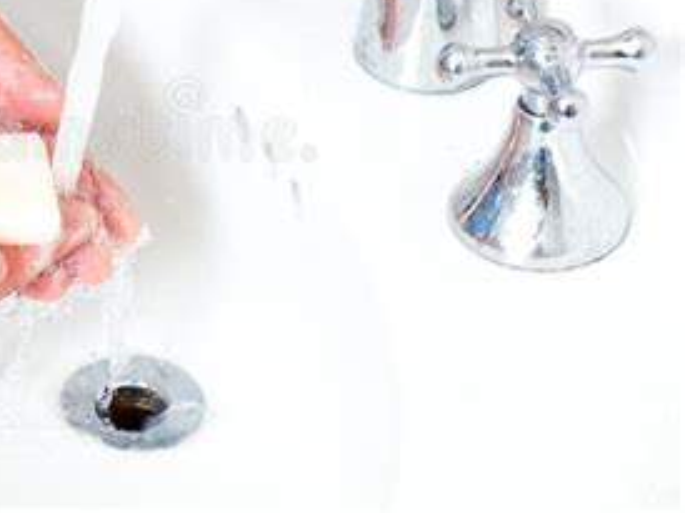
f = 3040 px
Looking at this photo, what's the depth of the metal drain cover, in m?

1.219

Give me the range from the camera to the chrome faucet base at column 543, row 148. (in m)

1.099

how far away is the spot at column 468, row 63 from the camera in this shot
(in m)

1.104

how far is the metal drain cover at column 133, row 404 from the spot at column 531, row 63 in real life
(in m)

0.237

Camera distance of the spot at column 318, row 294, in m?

1.189

